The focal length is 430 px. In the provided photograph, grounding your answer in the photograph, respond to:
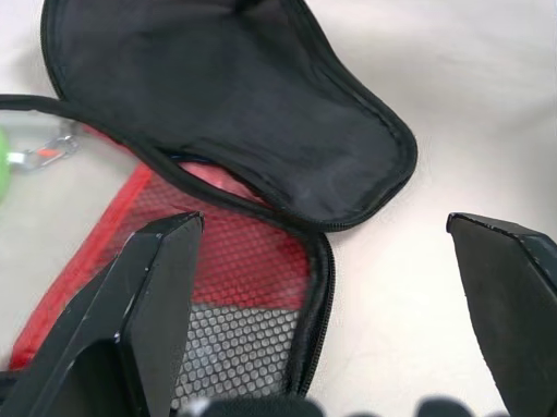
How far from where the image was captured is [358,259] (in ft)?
0.702

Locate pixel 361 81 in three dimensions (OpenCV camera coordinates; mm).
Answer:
(60, -92, 303)

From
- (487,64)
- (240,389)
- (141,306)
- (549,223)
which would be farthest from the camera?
(487,64)

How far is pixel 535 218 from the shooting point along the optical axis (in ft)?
0.769

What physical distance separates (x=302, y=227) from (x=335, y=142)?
0.069m

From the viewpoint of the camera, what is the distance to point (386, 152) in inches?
10.03

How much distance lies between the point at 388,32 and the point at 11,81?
11.32 inches

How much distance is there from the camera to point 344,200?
0.759 ft

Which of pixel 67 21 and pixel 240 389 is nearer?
pixel 240 389

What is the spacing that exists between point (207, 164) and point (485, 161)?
6.69 inches

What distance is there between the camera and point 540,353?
0.221 feet

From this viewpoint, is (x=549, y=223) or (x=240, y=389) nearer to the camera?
(x=240, y=389)

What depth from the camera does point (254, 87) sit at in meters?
0.285

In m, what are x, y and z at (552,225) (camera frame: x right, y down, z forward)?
(0.152, 0.010, 0.232)

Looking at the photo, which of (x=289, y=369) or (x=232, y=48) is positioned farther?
(x=232, y=48)

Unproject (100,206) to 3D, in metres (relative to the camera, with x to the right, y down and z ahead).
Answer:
(-0.095, -0.001, 0.233)

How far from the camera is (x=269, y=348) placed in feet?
0.590

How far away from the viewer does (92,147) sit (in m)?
0.257

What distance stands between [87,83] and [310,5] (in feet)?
0.665

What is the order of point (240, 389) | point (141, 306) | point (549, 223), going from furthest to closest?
point (549, 223) → point (240, 389) → point (141, 306)

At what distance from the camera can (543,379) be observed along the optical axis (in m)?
0.067

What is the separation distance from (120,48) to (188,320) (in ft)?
0.821

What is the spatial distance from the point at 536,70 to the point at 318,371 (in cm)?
29.4
